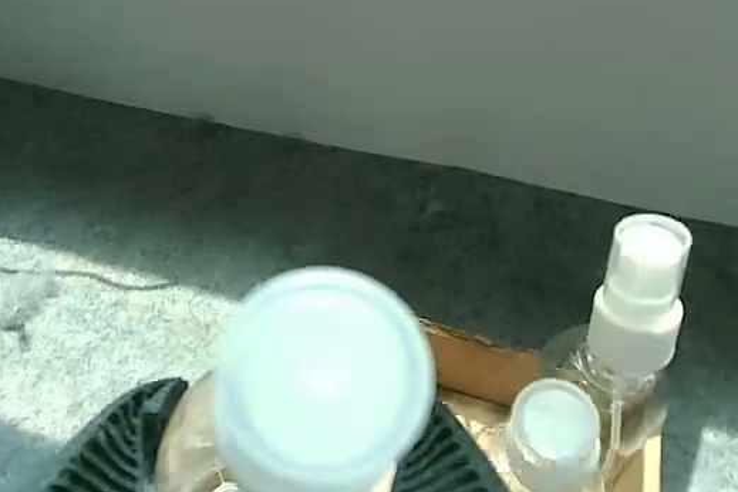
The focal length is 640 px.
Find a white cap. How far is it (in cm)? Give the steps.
Location: (639, 310)
Opposite edges: (625, 375), (656, 214)
Apparent size = √((656 - 625)² + (375 - 214)²) = 164 px
Actual size ≈ 4.7 cm
Distance from the camera = focal length × actual size / apparent size = 640 × 4.7 / 164 = 18.3 cm
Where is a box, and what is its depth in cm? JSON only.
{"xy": [479, 373], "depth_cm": 27.8}
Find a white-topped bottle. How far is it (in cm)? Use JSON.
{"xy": [616, 359], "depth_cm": 18.2}
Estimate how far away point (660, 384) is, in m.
0.197
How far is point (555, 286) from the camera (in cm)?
33.1
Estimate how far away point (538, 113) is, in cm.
33.8
